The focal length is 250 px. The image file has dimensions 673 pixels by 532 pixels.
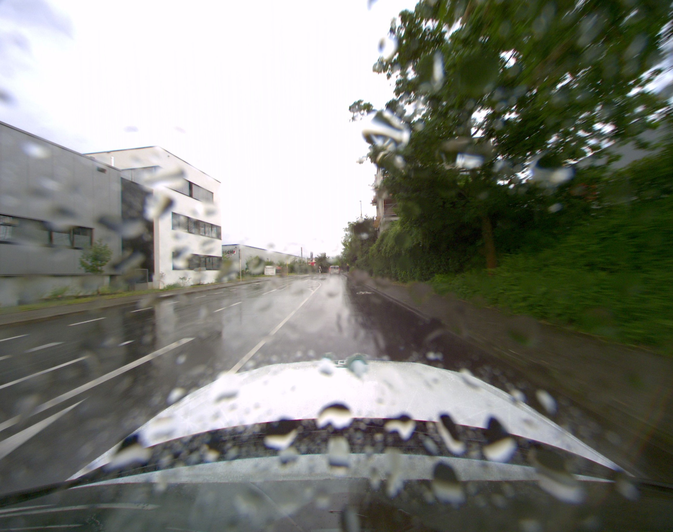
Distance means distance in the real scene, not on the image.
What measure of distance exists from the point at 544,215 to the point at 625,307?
4.62 meters

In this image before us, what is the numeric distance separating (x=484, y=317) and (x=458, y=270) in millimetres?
6006

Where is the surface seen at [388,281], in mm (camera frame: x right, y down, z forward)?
(3635, 1302, 19396)

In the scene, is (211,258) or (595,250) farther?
(211,258)

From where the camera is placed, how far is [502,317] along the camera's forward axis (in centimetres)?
609

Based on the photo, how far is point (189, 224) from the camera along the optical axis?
2603 cm

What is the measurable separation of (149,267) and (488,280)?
24957 mm

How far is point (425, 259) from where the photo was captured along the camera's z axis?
13398 millimetres

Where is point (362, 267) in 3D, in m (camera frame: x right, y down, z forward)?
(2.69, 0.40, 31.55)

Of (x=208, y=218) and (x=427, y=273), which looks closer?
(x=427, y=273)

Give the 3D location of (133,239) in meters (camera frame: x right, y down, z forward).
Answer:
(-16.74, -2.01, 20.28)

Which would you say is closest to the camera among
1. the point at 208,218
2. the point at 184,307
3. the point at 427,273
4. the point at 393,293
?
the point at 393,293

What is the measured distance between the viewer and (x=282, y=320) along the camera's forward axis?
7.14m

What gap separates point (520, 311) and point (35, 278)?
71.8 ft

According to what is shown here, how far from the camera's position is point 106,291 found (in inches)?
566

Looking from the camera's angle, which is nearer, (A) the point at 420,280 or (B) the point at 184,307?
(A) the point at 420,280

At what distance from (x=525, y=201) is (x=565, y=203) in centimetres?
144

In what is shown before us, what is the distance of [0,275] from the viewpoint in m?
12.1

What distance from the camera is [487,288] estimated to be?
7887mm

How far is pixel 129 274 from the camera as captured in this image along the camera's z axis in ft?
62.9

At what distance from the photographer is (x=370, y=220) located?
36318 millimetres

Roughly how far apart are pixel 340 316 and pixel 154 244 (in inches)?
861

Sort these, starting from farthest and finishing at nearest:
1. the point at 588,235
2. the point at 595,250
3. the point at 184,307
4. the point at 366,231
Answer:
the point at 366,231
the point at 184,307
the point at 588,235
the point at 595,250
